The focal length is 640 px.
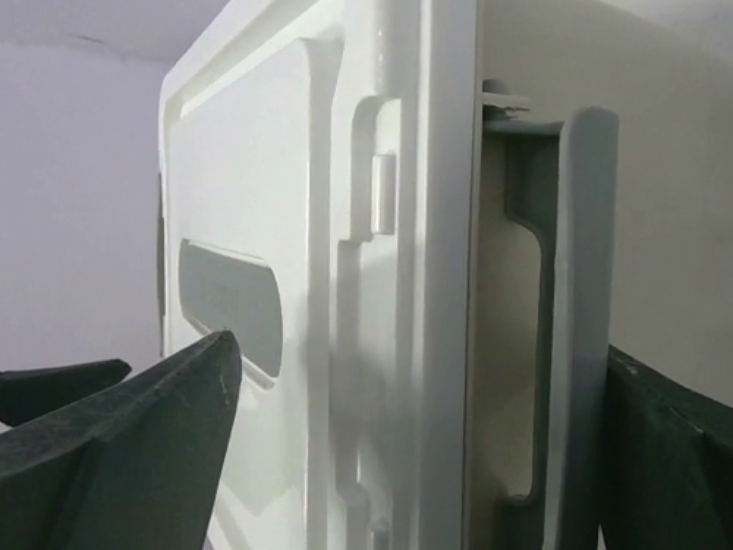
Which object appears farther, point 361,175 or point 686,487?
point 361,175

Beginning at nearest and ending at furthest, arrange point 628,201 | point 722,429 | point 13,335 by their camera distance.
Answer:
point 722,429
point 628,201
point 13,335

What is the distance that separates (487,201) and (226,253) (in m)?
0.13

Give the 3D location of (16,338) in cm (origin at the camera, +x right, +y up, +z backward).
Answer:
(-40.1, -7.3, -76.5)

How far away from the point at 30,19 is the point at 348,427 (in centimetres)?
81.4

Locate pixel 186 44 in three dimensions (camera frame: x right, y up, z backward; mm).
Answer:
(-235, 303, -853)

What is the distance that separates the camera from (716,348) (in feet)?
0.65

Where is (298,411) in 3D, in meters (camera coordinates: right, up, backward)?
(-0.017, -0.034, -0.162)

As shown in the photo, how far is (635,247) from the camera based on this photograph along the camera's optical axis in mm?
168

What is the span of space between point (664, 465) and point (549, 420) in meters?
0.03

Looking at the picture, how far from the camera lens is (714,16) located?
0.22 m

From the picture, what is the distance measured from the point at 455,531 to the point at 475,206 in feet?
0.21

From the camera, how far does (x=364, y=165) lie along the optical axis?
0.13 m

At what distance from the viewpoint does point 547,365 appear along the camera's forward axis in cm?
11.9

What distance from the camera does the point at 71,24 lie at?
0.79 meters

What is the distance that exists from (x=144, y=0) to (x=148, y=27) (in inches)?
2.34

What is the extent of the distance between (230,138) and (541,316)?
5.34 inches

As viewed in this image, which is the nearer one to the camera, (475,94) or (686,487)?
(686,487)

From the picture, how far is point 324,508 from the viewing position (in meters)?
0.15

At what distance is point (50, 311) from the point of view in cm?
78.3

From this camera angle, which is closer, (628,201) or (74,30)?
(628,201)

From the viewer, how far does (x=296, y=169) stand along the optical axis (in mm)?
157

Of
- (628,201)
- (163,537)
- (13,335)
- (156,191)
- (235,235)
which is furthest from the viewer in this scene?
(156,191)
